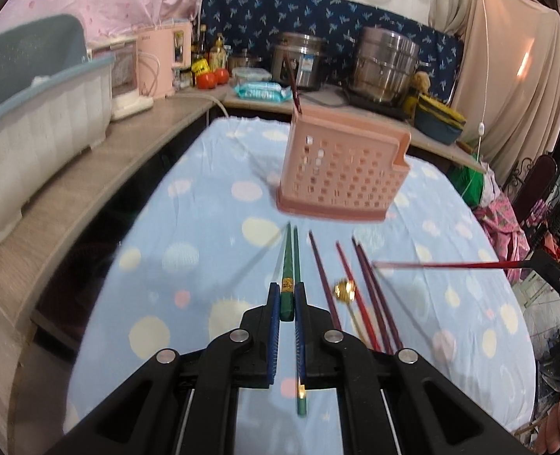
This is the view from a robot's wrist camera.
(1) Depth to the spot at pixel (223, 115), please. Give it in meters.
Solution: 0.663 meters.
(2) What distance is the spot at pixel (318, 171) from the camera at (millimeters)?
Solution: The depth is 308 millimeters.
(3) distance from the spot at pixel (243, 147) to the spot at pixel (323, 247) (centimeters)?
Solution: The distance is about 28.4 centimeters.
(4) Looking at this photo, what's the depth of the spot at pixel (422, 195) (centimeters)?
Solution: The spot at pixel (422, 195) sits about 47.3 centimeters away.
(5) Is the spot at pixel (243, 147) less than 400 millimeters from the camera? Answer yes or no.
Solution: no
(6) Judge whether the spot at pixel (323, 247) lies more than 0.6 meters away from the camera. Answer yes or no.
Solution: no
